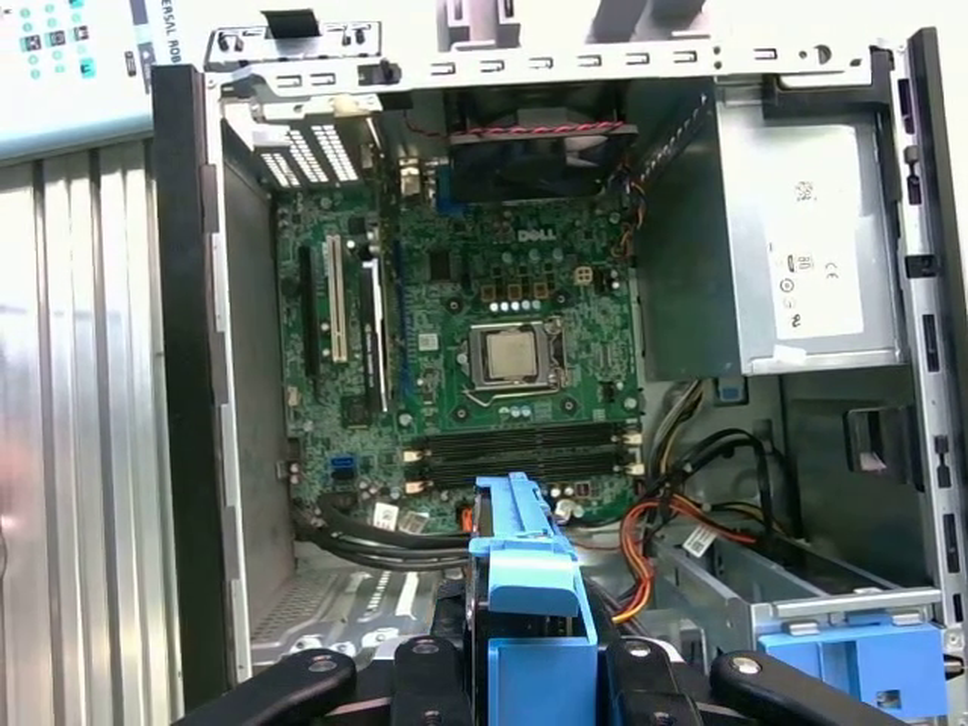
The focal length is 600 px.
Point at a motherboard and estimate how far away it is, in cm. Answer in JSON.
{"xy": [459, 344], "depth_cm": 41.5}
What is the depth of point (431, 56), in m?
0.265
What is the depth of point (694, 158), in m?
0.312
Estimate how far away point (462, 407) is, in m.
0.412
